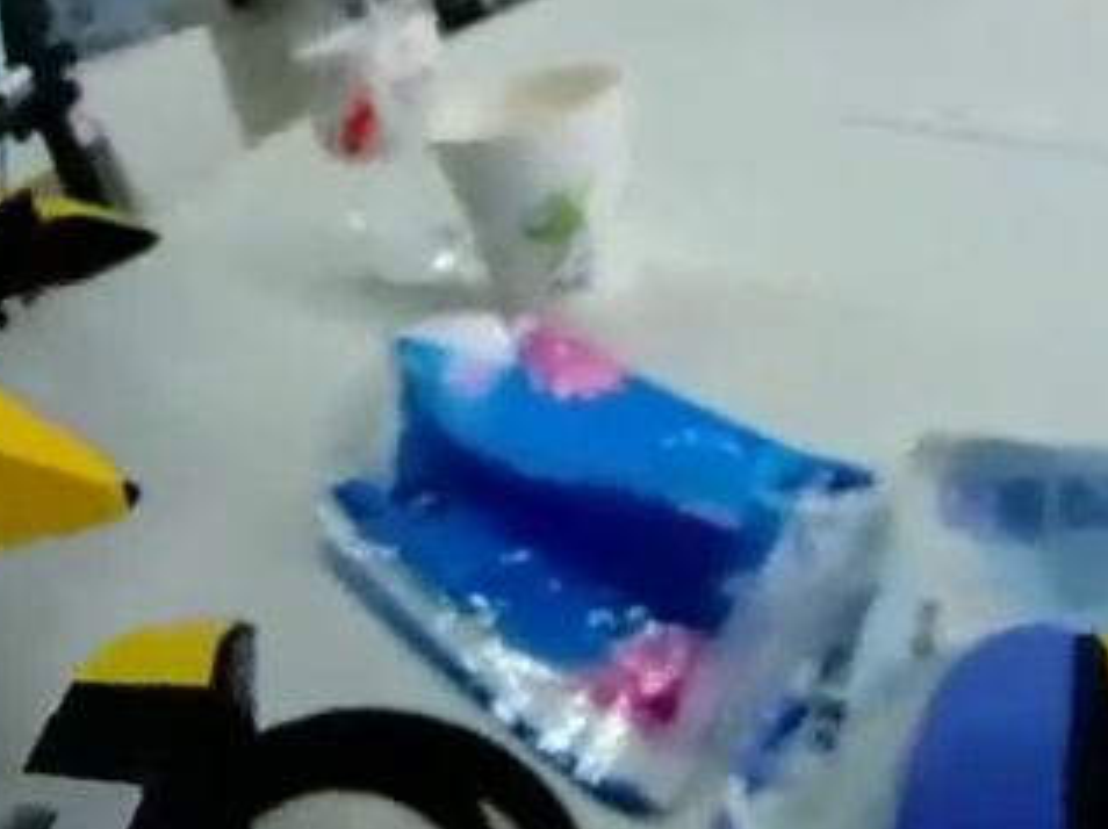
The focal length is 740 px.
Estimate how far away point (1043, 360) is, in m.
0.224
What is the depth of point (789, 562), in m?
0.142
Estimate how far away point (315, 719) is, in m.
0.147
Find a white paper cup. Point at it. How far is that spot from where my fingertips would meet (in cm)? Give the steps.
Where the fingertips would meet: at (714, 617), depth ≈ 12.8 cm
White paper cup: at (527, 144), depth ≈ 23.2 cm
Ahead = object depth - fingertip depth = 23.2 - 12.8 = 10.4 cm
Right of the fingertips ≈ -5.2 cm
Down from the fingertips ≈ -11.0 cm
Distance = √(ahead² + right² + down²) = √(10.4² + (-5.2)² + (-11.0)²) = 16.0 cm
